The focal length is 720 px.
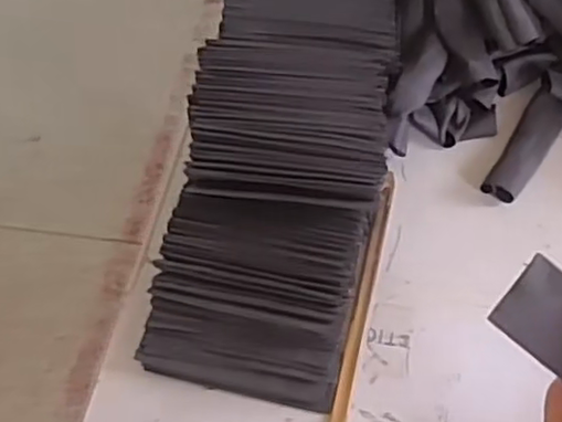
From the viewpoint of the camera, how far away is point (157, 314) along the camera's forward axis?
58.1 cm

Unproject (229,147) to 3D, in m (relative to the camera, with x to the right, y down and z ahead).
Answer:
(-0.039, -0.050, 0.579)

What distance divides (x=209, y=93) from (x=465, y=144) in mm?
236

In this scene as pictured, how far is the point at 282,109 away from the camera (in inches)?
22.90

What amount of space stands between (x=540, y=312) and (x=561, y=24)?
1.187 ft

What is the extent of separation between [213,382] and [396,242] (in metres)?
0.191

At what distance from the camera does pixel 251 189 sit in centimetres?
57.7

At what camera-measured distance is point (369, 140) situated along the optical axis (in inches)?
21.88

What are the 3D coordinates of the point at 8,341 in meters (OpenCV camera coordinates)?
(-0.559, 0.273, 1.559)

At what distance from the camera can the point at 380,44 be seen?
611mm

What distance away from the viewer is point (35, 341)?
1554 mm

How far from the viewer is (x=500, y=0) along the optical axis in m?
0.612

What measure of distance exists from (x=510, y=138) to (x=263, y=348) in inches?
11.65

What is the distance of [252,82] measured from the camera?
597 mm

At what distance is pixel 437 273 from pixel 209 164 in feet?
0.689

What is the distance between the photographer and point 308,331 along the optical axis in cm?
54.4

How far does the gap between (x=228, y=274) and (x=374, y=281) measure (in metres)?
0.123

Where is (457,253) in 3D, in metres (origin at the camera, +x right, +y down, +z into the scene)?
(0.153, 0.037, 0.604)
